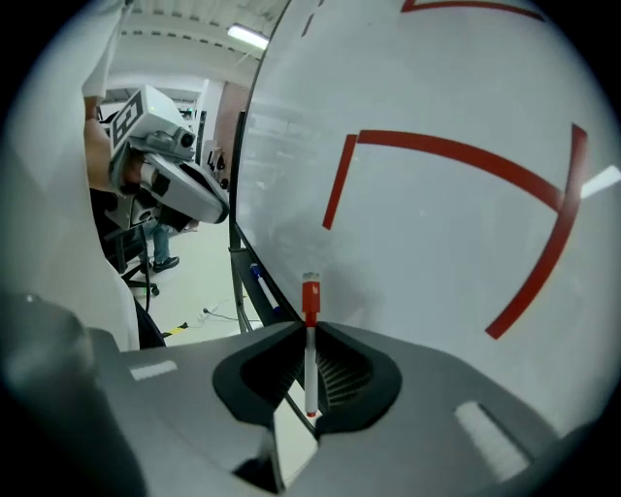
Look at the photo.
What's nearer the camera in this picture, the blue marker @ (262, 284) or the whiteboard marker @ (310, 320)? the whiteboard marker
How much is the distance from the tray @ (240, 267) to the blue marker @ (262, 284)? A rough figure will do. 68 mm
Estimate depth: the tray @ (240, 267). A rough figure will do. 265 mm
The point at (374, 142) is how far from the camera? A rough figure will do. 84 mm
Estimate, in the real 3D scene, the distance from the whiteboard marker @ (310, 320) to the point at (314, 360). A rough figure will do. 35 mm
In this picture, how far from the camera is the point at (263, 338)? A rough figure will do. 75 mm
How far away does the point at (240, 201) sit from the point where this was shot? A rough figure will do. 351 mm
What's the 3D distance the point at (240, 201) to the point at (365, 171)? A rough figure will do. 348 mm
